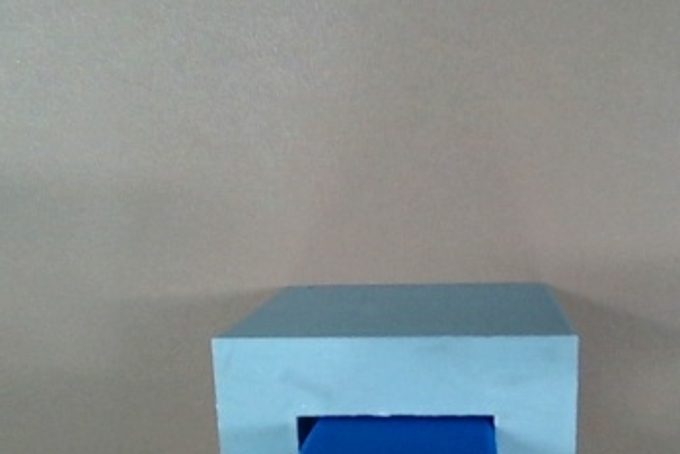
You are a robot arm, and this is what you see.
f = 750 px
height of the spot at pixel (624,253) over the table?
Its height is 0.000 m.

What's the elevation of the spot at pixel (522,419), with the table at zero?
Its height is 0.077 m.

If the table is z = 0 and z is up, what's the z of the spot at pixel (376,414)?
It's 0.077 m up.

